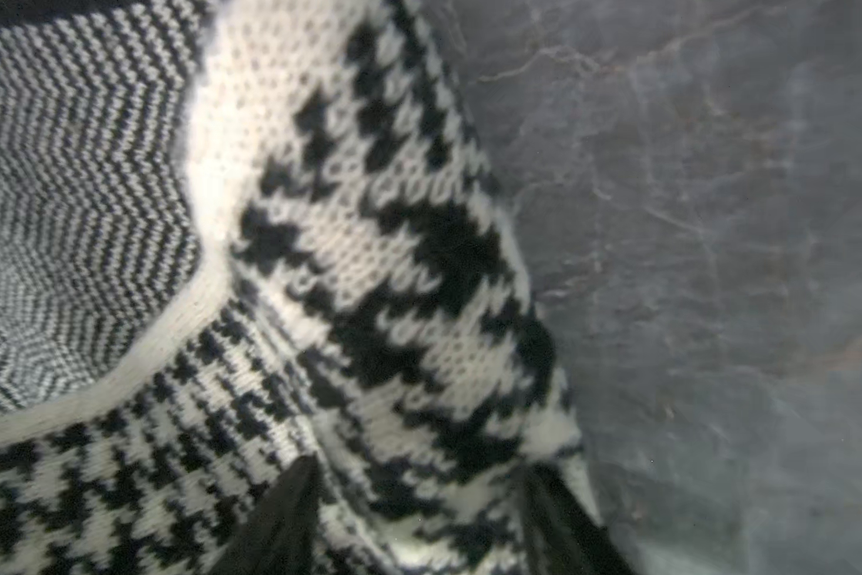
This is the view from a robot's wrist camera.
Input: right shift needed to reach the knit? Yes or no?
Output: no
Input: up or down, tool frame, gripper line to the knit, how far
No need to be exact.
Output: 6 centimeters up
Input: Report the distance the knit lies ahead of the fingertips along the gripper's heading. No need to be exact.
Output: 7 centimeters
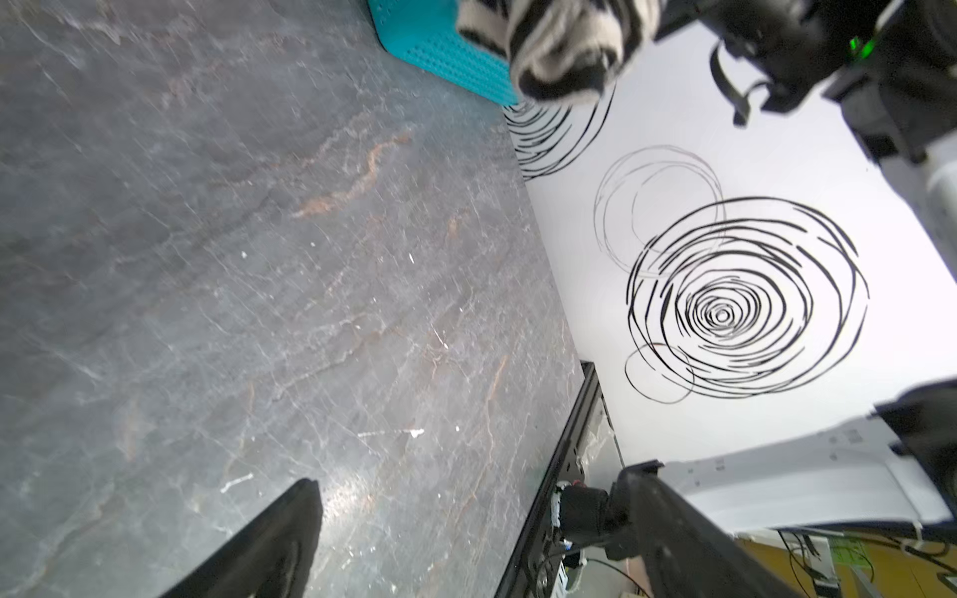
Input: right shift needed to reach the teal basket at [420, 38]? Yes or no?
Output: no
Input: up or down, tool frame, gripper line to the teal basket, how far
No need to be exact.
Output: 15 centimeters up
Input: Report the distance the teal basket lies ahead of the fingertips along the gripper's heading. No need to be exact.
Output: 32 centimeters
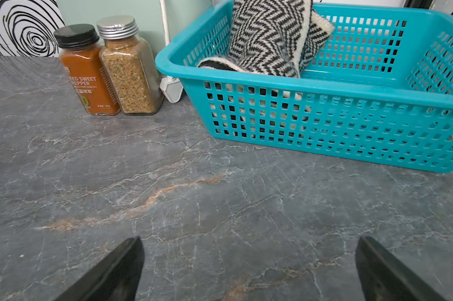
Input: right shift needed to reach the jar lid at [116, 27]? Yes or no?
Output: no
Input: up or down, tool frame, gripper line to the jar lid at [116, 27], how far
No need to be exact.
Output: 7 centimeters up
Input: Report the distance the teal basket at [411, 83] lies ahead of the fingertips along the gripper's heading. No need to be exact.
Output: 28 centimeters
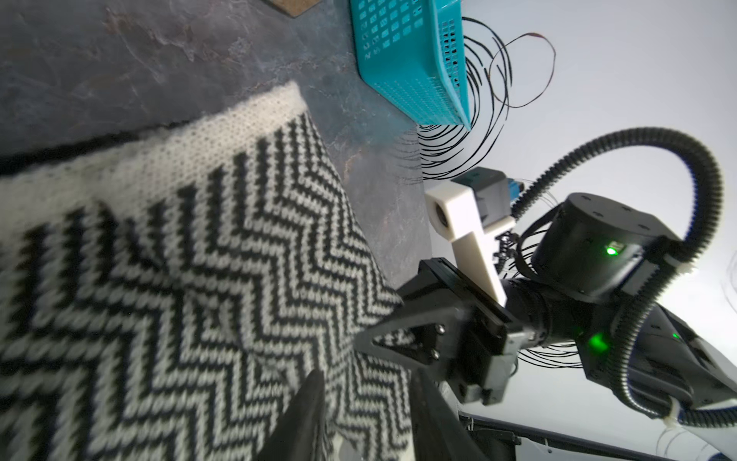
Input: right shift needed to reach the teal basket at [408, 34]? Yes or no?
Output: yes
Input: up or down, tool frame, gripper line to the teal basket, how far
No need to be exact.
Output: 14 centimeters up
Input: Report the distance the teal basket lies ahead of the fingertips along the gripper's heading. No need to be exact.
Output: 26 centimeters
